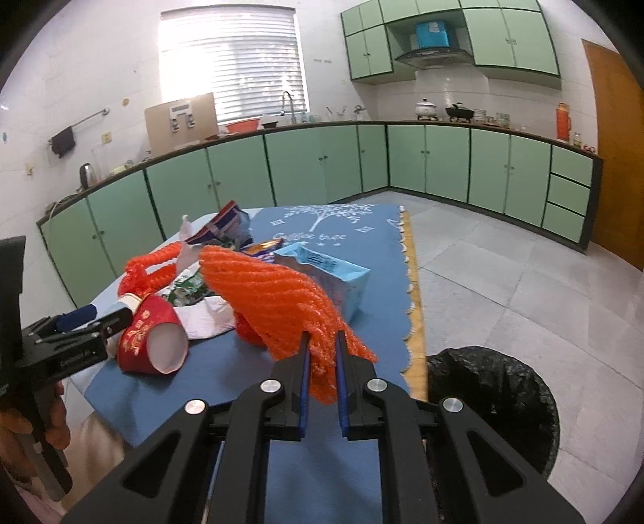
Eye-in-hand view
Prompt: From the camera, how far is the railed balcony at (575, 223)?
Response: Not visible.

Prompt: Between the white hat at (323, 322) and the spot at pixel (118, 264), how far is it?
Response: Can't see any white hat.

Prompt: For this image, determine the depth of the spot at pixel (424, 119).
Response: 2.04 metres.

Prompt: Locate the table with one point.
Response: (386, 258)

